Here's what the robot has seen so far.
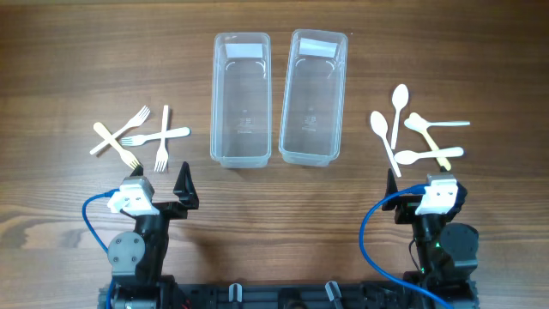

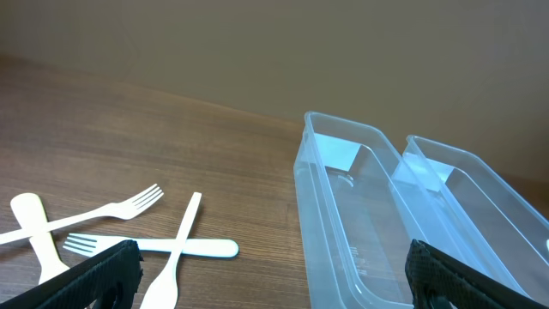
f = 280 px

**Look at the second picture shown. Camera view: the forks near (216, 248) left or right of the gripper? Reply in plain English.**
Going by the photo, left.

